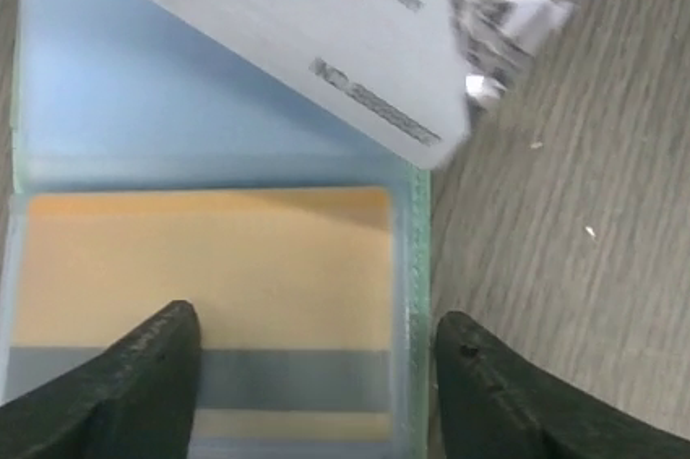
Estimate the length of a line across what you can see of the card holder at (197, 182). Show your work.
Real size ≈ 9.5 cm
Opposite edges: (9, 241), (425, 273)
Apparent size = √((425 − 9)² + (273 − 241)²) = 417 px
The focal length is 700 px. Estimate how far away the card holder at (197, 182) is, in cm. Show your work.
Depth = focal length × real size ÷ apparent size = 700 × 9.5 ÷ 417 = 15.9 cm
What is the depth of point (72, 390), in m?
0.096
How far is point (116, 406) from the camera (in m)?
0.090
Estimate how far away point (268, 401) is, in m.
0.144
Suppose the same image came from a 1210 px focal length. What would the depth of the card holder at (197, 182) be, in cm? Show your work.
Depth = focal length × real size ÷ apparent size = 1210 × 9.5 ÷ 417 = 27.6 cm
